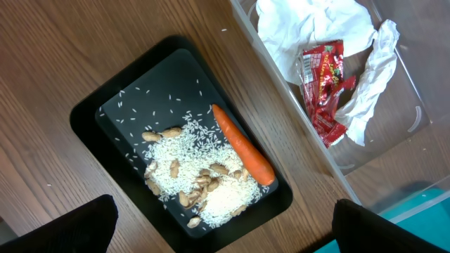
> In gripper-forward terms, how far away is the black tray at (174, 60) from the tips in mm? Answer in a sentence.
Only counting the approach direction, the black tray at (174, 60) is forward of the fingertip plane by 246 mm.
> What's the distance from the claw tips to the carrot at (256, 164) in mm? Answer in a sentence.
The straight-line distance between the gripper tips and the carrot at (256, 164) is 223 mm.
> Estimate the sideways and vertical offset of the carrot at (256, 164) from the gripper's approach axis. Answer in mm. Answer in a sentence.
The alignment correction needed for the carrot at (256, 164) in the end effector's frame is 42 mm to the right and 111 mm down.
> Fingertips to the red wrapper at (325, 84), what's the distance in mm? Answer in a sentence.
The red wrapper at (325, 84) sits 254 mm from the gripper's fingertips.
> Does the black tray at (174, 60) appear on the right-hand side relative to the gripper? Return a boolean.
False
